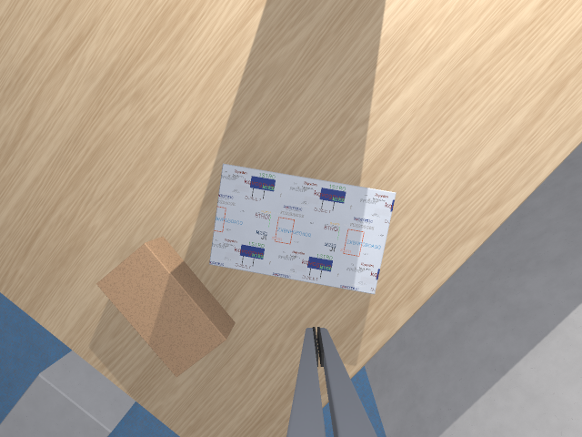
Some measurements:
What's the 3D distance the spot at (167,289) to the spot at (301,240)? 14 centimeters
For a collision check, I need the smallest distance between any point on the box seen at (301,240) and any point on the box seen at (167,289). 4 centimeters
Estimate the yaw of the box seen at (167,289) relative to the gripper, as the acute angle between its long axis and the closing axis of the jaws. 51°
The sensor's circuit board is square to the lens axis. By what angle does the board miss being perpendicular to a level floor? 82°
